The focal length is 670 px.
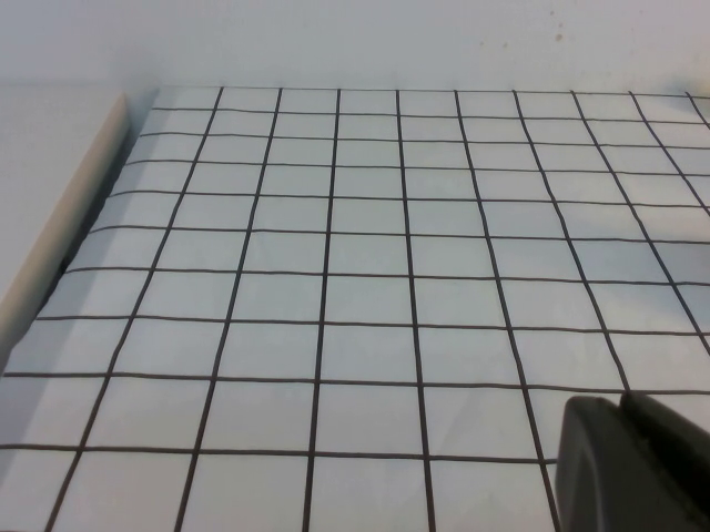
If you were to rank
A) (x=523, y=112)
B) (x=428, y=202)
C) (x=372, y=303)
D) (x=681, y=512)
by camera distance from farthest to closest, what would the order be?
(x=523, y=112)
(x=428, y=202)
(x=372, y=303)
(x=681, y=512)

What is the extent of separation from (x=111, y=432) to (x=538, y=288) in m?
0.221

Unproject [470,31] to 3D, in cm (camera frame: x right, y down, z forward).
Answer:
(8.5, -18.2, 51.1)

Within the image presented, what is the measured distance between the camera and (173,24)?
20.01 inches

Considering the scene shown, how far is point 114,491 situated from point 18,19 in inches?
15.65

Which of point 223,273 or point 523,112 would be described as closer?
point 223,273

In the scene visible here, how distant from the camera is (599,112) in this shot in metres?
0.517

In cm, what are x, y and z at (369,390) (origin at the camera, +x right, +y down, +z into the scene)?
(0.6, 5.3, 30.4)

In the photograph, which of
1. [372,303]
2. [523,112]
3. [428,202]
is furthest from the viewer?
[523,112]

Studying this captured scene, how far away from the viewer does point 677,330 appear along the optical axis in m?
0.338

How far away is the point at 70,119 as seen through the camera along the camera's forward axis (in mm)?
493

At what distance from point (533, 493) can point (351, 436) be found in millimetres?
76

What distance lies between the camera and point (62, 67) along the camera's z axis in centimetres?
53.1

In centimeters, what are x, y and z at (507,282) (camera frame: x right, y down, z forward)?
(8.1, 0.5, 36.3)

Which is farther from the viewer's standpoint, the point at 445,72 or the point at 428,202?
the point at 445,72

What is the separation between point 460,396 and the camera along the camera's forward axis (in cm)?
30.3

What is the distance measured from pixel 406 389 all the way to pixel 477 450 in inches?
1.66

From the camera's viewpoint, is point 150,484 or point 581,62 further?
point 581,62

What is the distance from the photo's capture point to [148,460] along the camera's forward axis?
27.5 centimetres

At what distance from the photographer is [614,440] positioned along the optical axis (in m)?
0.095

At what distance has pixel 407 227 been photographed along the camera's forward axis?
400mm

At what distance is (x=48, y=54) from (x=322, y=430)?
1.317 ft
